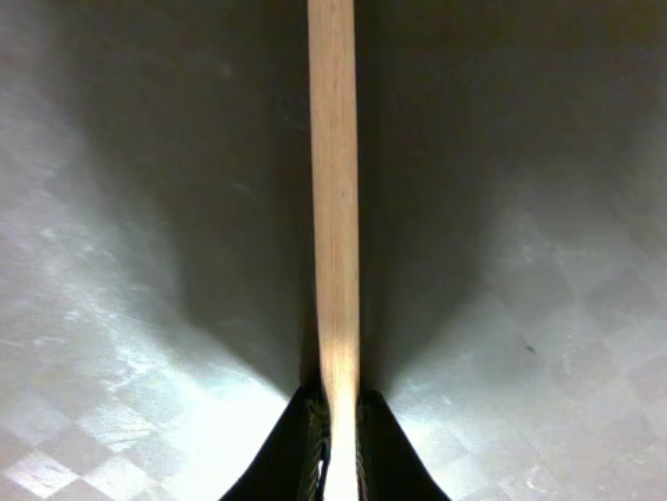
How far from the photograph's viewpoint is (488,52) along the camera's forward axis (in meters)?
0.065

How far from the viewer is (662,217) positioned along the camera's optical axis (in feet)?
0.255

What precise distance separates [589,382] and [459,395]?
1.11 inches

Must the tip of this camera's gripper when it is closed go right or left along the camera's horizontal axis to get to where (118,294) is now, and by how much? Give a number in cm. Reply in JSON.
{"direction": "left", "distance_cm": 4.0}

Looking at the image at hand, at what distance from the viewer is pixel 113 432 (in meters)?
0.097

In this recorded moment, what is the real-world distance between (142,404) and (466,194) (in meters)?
0.076

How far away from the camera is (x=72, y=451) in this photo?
99 mm

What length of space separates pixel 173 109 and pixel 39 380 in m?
0.063

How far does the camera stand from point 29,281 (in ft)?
0.265

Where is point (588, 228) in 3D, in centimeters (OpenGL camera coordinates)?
(4.5, 0.4, -7.8)

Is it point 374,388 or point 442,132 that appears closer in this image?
point 442,132

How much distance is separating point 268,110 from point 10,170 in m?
0.042

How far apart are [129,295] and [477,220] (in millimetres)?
63

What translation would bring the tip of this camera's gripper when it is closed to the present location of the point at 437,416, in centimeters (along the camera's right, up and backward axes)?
(2.1, -0.2, -0.2)

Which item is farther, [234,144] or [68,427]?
[68,427]

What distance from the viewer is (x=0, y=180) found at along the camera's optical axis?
0.072 metres

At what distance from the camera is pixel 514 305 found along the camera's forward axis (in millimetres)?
85

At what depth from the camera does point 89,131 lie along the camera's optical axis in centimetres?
6.9

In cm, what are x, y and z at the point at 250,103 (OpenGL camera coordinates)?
(-1.2, 2.2, -6.8)

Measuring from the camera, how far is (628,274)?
0.083 meters

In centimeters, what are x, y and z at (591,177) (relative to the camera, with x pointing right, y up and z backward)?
(4.3, 1.2, -7.4)

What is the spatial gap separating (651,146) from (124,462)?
0.398 feet

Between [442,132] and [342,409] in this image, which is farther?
[342,409]

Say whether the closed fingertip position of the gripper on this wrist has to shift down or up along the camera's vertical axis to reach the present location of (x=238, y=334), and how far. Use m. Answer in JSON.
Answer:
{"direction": "up", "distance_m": 0.018}

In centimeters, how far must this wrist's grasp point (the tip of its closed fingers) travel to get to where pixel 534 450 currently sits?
4.8
